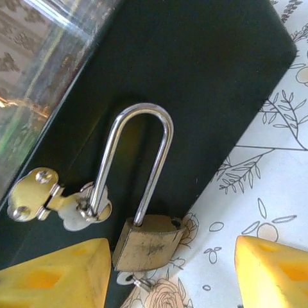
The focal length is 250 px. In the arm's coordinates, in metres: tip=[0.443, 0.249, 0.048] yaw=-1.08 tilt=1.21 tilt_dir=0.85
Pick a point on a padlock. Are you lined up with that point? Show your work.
Padlock: at (149, 242)
Spot straight below the gripper: (221, 262)
Error right in the picture ~ -0.023 m
Error up in the picture ~ 0.009 m
Picture right, in the arm's axes = (cos(yaw), sin(yaw)) = (cos(-1.08), sin(-1.08)) = (0.471, -0.882)
Picture up, in the arm's axes = (-sin(yaw), cos(yaw)) = (0.882, 0.471)
Move = error right * picture right + error up * picture up = -0.023 * (0.471, -0.882) + 0.009 * (0.882, 0.471) = (-0.003, 0.025) m
Goal = tip + move = (0.443, 0.249) + (-0.003, 0.025) = (0.440, 0.274) m
Length of the move = sqrt((-0.003)**2 + 0.025**2) = 0.025 m
Lined up (within 0.02 m)? 0.025 >= 0.02, so no
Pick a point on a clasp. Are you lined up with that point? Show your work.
Clasp: at (59, 205)
Spot straight below the gripper: (221, 262)
Error right in the picture ~ -0.025 m
Error up in the picture ~ 0.015 m
Picture right, in the arm's axes = (cos(yaw), sin(yaw)) = (cos(-1.08), sin(-1.08)) = (0.471, -0.882)
Picture up, in the arm's axes = (-sin(yaw), cos(yaw)) = (0.882, 0.471)
Move = error right * picture right + error up * picture up = -0.025 * (0.471, -0.882) + 0.015 * (0.882, 0.471) = (0.001, 0.029) m
Goal = tip + move = (0.443, 0.249) + (0.001, 0.029) = (0.444, 0.278) m
Length of the move = sqrt(0.001**2 + 0.029**2) = 0.029 m
Lined up (within 0.02 m)? 0.029 >= 0.02, so no
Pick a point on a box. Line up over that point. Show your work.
Box: at (194, 77)
Spot straight below the gripper: (221, 262)
Error right in the picture ~ 0.028 m, ignoring height (the point only appears left of the landing spot because of the viewpoint)
Error up in the picture ~ 0.060 m
Picture right, in the arm's axes = (cos(yaw), sin(yaw)) = (cos(-1.08), sin(-1.08)) = (0.471, -0.882)
Picture up, in the arm's axes = (-sin(yaw), cos(yaw)) = (0.882, 0.471)
Move = error right * picture right + error up * picture up = 0.028 * (0.471, -0.882) + 0.060 * (0.882, 0.471) = (0.066, 0.004) m
Goal = tip + move = (0.443, 0.249) + (0.066, 0.004) = (0.509, 0.253) m
Length of the move = sqrt(0.066**2 + 0.004**2) = 0.066 m
Lined up already (within 0.02 m)? 0.066 >= 0.02, so no
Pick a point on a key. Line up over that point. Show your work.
Key: at (130, 280)
Spot straight below the gripper: (221, 262)
Error right in the picture ~ -0.054 m
Error up in the picture ~ -0.002 m
Picture right, in the arm's axes = (cos(yaw), sin(yaw)) = (cos(-1.08), sin(-1.08)) = (0.471, -0.882)
Picture up, in the arm's axes = (-sin(yaw), cos(yaw)) = (0.882, 0.471)
Move = error right * picture right + error up * picture up = -0.054 * (0.471, -0.882) + (-0.002) * (0.882, 0.471) = (-0.027, 0.047) m
Goal = tip + move = (0.443, 0.249) + (-0.027, 0.047) = (0.416, 0.296) m
Length of the move = sqrt((-0.027)**2 + 0.047**2) = 0.054 m
Lined up already (within 0.02 m)? 0.054 >= 0.02, so no
